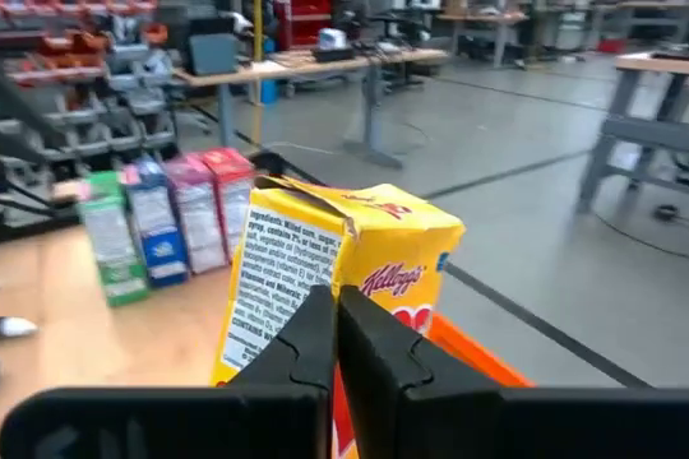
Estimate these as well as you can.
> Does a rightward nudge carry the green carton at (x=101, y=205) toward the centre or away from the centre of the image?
toward the centre
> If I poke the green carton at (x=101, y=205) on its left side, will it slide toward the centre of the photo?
yes
